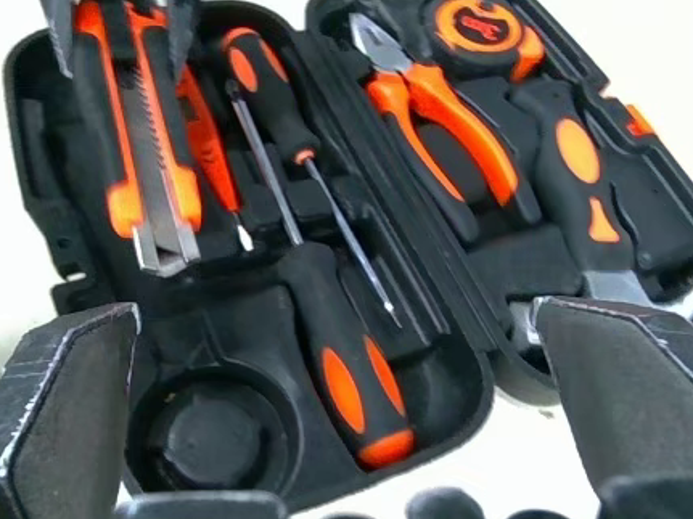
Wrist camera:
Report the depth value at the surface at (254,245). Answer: 0.257 m
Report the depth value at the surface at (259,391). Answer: 0.222 m
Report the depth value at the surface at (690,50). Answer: 0.431 m
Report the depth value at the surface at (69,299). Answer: 0.219 m
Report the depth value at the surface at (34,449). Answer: 0.059 m
